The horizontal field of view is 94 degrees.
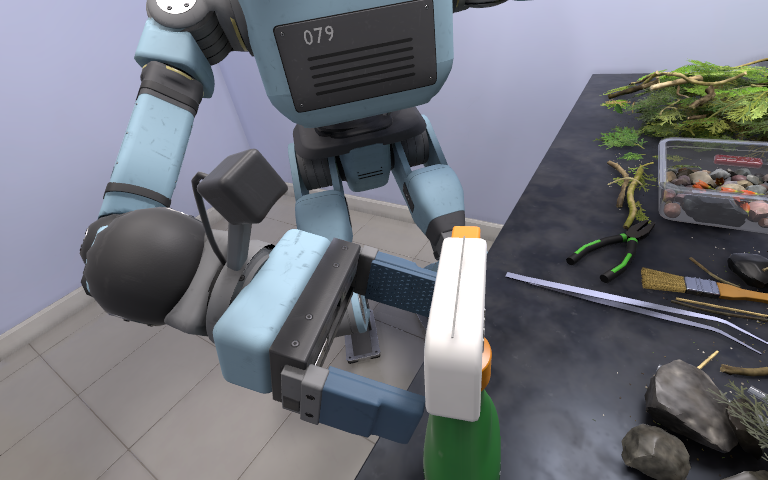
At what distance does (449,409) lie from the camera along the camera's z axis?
0.157 m

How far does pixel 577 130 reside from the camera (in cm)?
82.7

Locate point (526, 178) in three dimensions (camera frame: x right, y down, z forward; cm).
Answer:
(59.2, -25.5, 149.0)

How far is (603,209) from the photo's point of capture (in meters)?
0.572

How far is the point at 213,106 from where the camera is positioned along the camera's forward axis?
2131mm

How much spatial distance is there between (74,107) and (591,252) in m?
2.092

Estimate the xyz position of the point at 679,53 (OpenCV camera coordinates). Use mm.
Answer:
(849, -536, 1031)

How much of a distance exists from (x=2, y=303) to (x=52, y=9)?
4.115 feet

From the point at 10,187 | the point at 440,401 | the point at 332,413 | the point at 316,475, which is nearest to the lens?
the point at 440,401

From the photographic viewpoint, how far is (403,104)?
74.8cm

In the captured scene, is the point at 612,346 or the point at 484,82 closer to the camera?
the point at 612,346

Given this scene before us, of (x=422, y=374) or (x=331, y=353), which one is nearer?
(x=422, y=374)

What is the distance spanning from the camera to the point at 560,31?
1.149 m

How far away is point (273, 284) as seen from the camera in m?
0.208

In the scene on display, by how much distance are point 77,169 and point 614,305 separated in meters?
2.131

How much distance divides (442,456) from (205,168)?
2.322 metres

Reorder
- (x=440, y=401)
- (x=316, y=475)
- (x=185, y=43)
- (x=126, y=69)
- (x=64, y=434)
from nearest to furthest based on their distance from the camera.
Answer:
(x=440, y=401), (x=185, y=43), (x=316, y=475), (x=64, y=434), (x=126, y=69)

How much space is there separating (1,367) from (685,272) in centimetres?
235.0

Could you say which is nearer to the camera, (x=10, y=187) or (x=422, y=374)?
(x=422, y=374)

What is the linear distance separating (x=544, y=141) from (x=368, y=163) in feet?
2.523

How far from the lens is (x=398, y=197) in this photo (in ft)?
6.358

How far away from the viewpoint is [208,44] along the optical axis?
2.100 feet

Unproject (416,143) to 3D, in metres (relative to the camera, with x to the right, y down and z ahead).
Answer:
(0.095, -0.283, 1.052)
